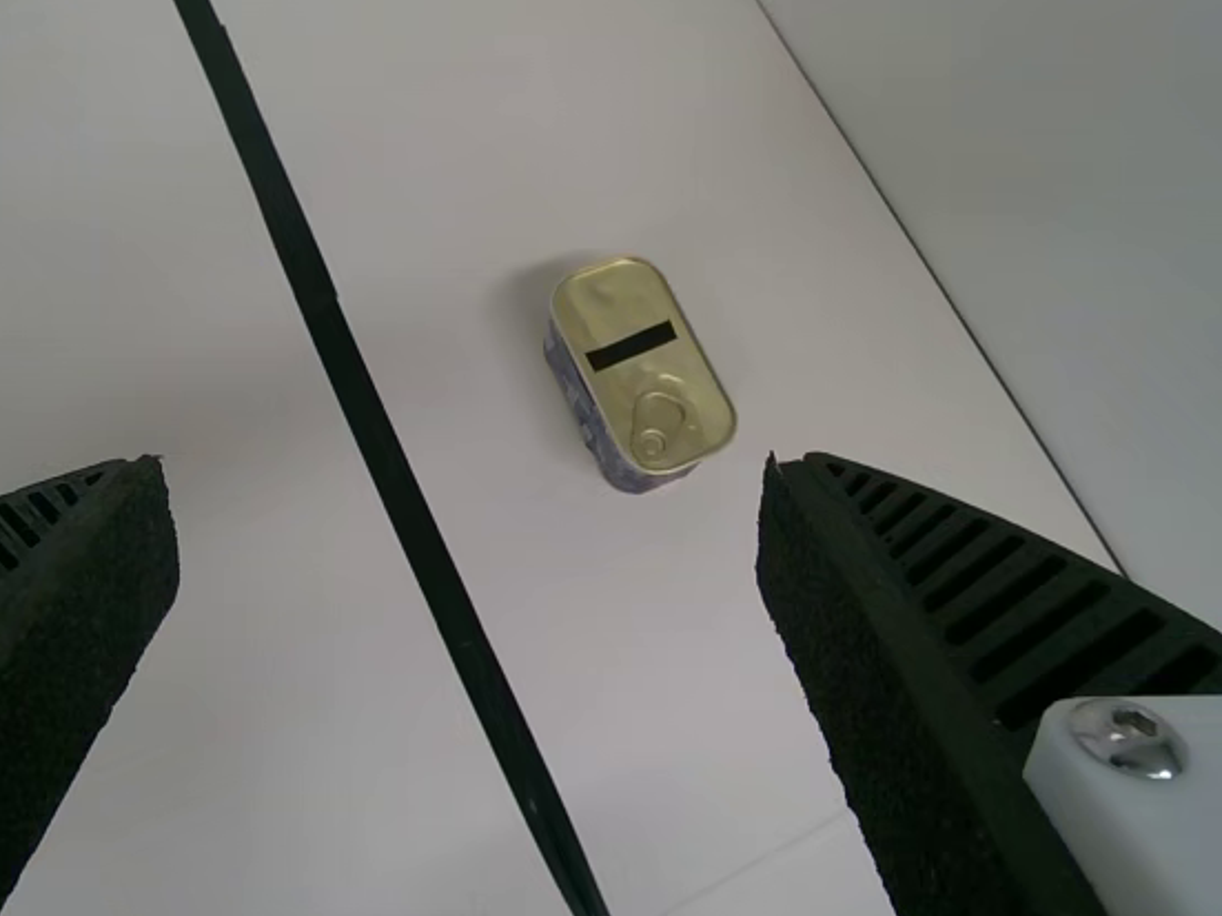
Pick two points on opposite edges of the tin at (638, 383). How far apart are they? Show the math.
Real size ≈ 10.4 cm
Endpoints: (577, 269), (686, 472)
Size in pixels = √((686 - 577)² + (472 - 269)²) = 230 px
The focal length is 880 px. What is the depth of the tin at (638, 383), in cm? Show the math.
Depth = focal length × real size / size in pixels = 880 × 10.4 / 230 = 39.8 cm
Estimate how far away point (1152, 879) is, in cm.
5.3
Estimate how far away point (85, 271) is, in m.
0.417
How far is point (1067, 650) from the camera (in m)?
0.073
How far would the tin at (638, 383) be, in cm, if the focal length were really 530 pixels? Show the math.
Depth = focal length × real size / size in pixels = 530 × 10.4 / 230 = 24.0 cm
